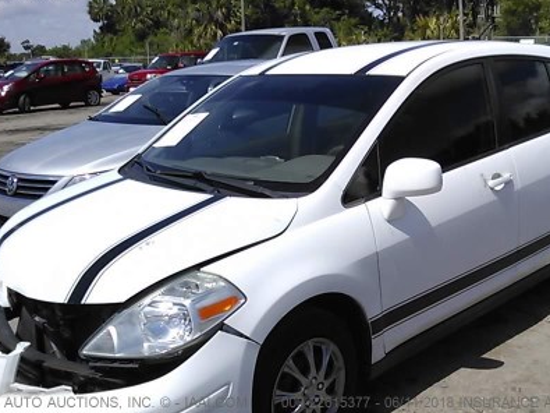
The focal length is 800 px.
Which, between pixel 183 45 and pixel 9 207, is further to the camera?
pixel 183 45

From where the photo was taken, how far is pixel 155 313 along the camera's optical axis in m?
3.02

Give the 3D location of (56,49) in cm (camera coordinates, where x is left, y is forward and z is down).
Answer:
(2136, 7905, -1528)

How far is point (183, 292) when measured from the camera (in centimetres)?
305

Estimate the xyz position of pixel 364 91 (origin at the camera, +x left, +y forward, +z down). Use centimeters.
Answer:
(-45, 407, -58)

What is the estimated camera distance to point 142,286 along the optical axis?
3057 mm

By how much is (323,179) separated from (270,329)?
0.82 m

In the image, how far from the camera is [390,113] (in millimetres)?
3917

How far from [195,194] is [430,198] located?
1.15m

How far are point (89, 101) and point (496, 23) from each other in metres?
39.5

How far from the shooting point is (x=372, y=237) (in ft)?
11.8

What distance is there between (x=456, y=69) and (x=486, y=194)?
2.32ft

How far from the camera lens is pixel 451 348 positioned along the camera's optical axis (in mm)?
4645

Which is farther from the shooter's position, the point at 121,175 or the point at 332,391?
the point at 121,175

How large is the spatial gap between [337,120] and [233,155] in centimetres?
56

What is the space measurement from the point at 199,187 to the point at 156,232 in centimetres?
52

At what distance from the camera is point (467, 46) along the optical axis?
15.2 ft

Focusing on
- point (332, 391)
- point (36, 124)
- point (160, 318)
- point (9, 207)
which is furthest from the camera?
point (36, 124)

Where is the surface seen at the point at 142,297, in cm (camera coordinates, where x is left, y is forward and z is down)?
(51, 306, 35)

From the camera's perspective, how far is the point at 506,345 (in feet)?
15.4

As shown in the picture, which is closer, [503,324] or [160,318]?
[160,318]

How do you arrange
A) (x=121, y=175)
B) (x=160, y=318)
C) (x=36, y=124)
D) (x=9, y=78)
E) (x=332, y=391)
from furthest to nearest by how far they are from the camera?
(x=9, y=78) > (x=36, y=124) > (x=121, y=175) > (x=332, y=391) > (x=160, y=318)

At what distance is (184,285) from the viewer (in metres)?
3.07
